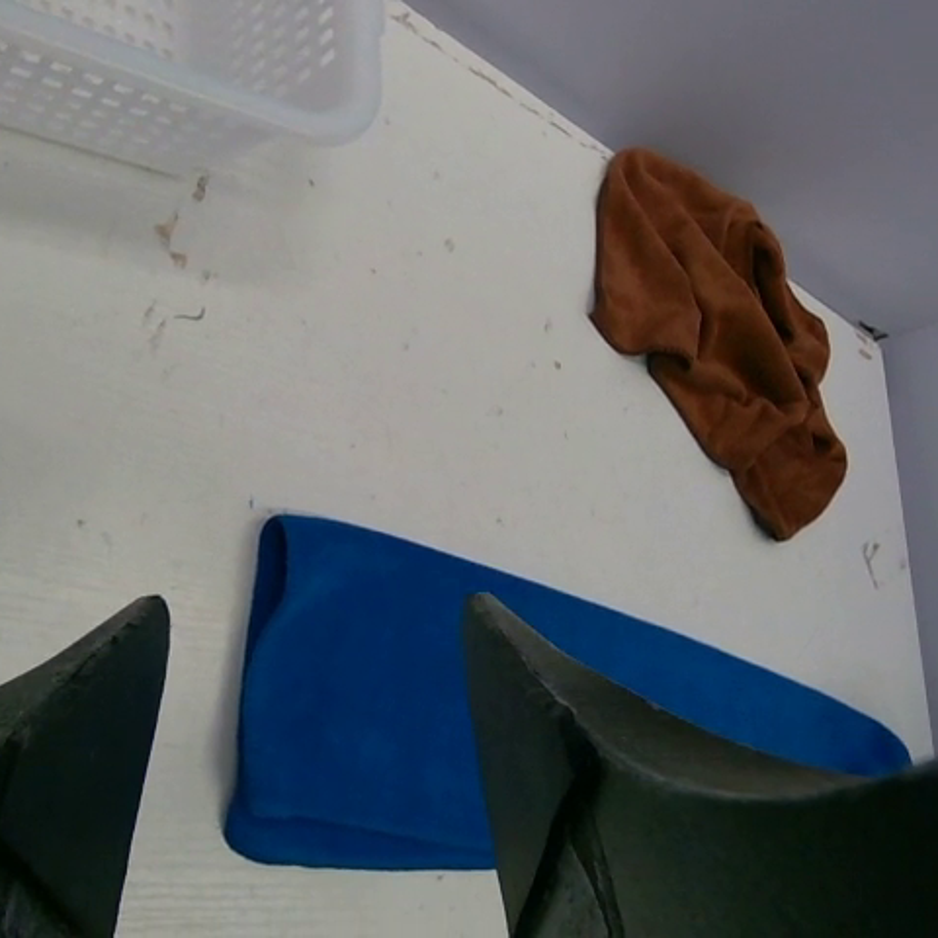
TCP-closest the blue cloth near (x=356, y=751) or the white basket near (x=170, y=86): The white basket.
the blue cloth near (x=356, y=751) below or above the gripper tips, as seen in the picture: Below.
